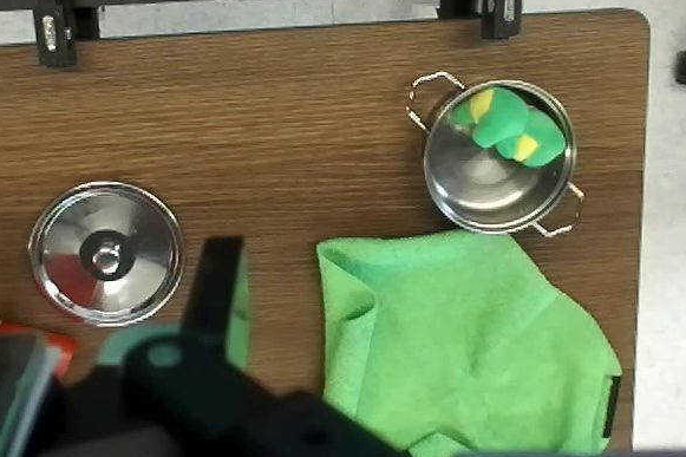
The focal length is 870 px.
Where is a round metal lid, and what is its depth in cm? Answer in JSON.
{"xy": [104, 242], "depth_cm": 53.5}
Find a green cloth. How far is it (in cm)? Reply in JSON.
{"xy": [471, 358], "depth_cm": 57.4}
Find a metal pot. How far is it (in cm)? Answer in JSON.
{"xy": [497, 195], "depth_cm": 54.1}
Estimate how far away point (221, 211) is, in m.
0.548
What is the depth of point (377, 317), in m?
0.555
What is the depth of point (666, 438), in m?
1.380
